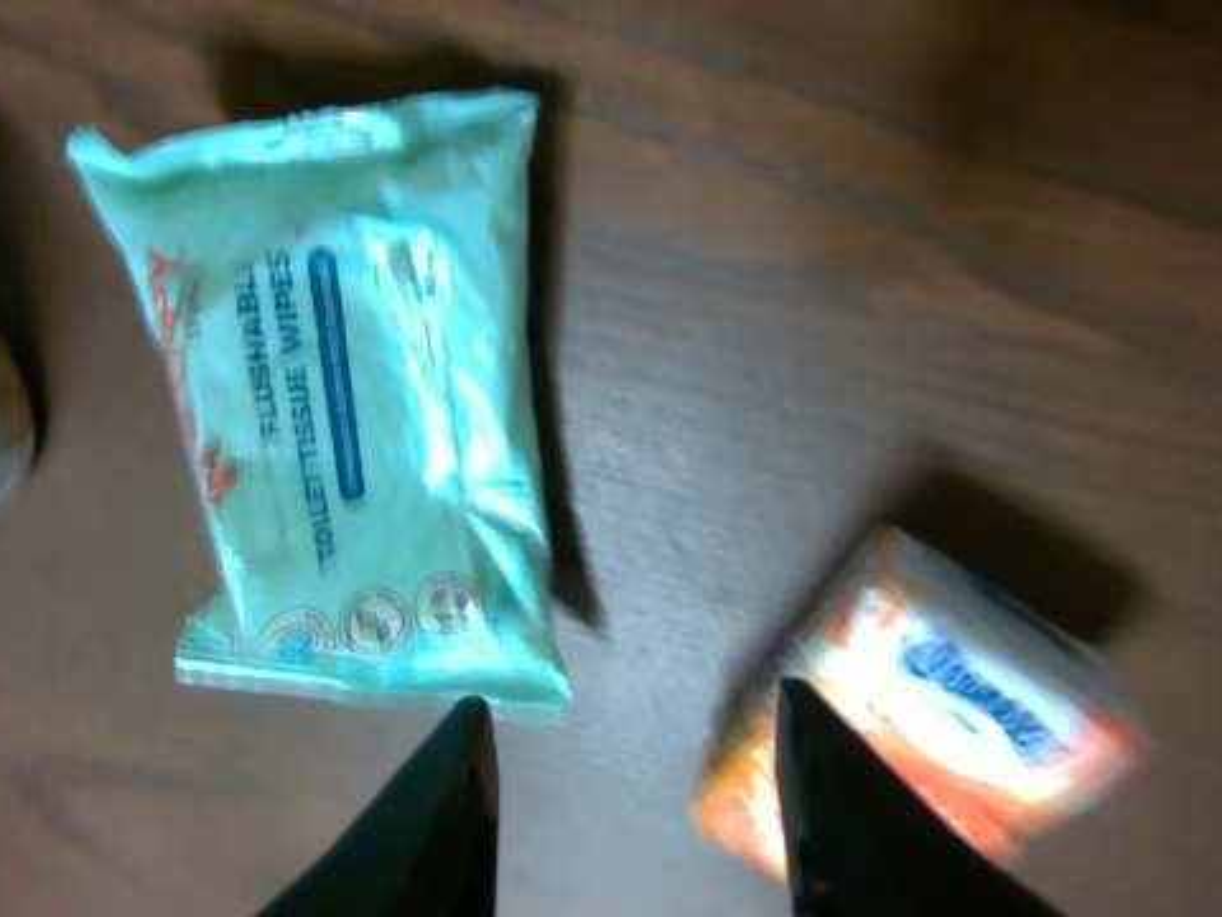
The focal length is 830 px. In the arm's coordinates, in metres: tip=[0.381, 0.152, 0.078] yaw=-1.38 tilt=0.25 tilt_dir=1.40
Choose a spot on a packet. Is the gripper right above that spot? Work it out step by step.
Packet: at (319, 230)
Going straight down, the gripper lands at: (711, 491)
Error right in the picture: about -0.066 m
Error up in the picture: about 0.053 m
Picture right, in the arm's axes = (cos(yaw), sin(yaw)) = (cos(-1.38), sin(-1.38)) = (0.190, -0.982)
Picture up, in the arm's axes = (-sin(yaw), cos(yaw)) = (0.982, 0.190)
Move = error right * picture right + error up * picture up = -0.066 * (0.190, -0.982) + 0.053 * (0.982, 0.190) = (0.040, 0.075) m
Goal = tip + move = (0.381, 0.152) + (0.040, 0.075) = (0.421, 0.227) m
Length of the move = sqrt(0.040^2 + 0.075^2) = 0.085 m
Lined up (within 0.02 m)? 0.085 >= 0.02, so no
